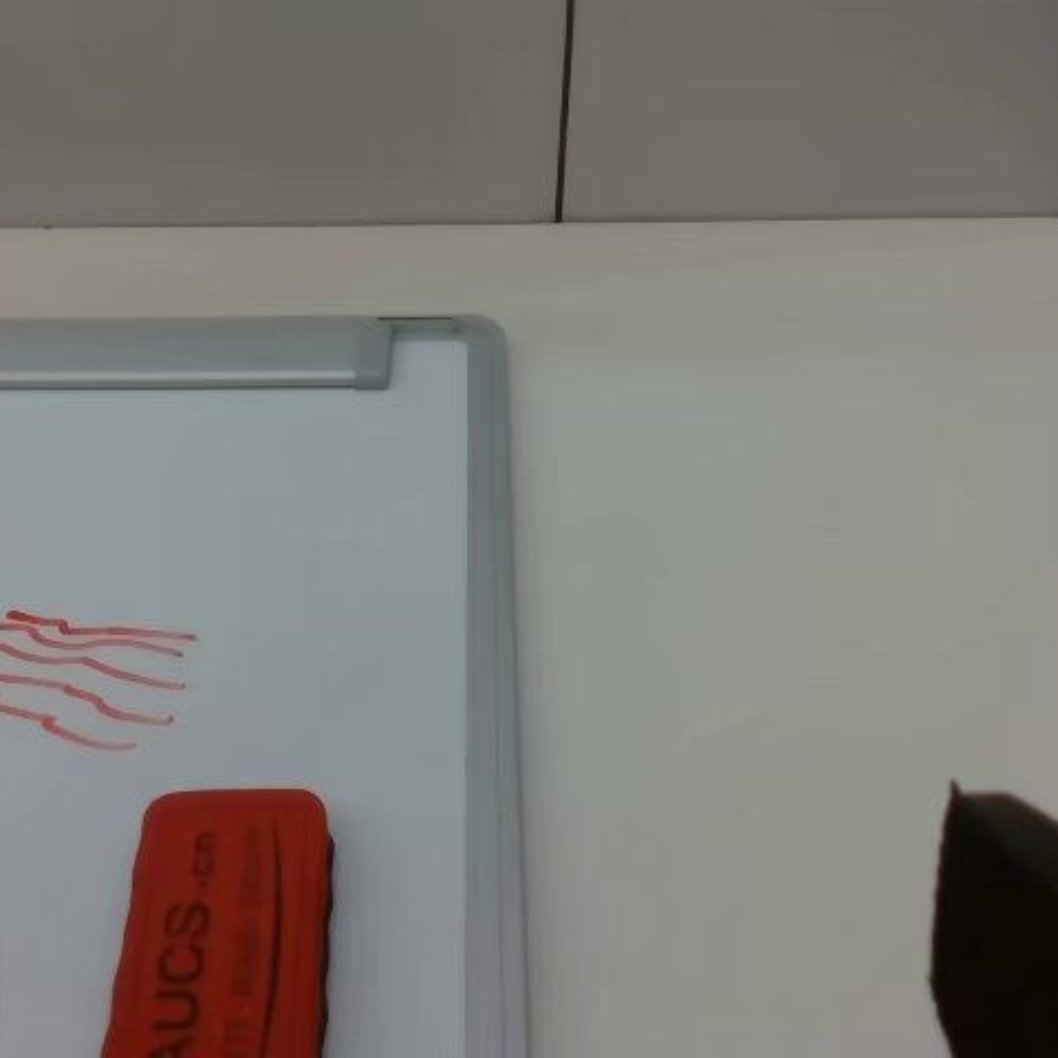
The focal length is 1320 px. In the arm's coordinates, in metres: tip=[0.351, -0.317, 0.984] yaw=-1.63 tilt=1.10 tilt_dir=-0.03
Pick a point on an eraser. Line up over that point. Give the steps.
Eraser: pixel (217, 926)
Where the gripper would land: below the image
Error right in the image ≈ -0.072 m
Error up in the image ≈ 0.103 m
Image right, in the arm's axes = (cos(yaw), sin(yaw)) = (cos(-1.63), sin(-1.63)) = (-0.059, -0.998)
Image up, in the arm's axes = (-sin(yaw), cos(yaw)) = (0.998, -0.059)
Move = error right × image right + error up × image up = -0.072 × (-0.059, -0.998) + 0.103 × (0.998, -0.059) = (0.107, 0.066) m
Target = tip + move = (0.351, -0.317) + (0.107, 0.066) = (0.458, -0.251) m
Distance to move = √(0.107² + 0.066²) = 0.126 m
Lined up already (within 0.02 m)? 0.126 ≥ 0.02, so no
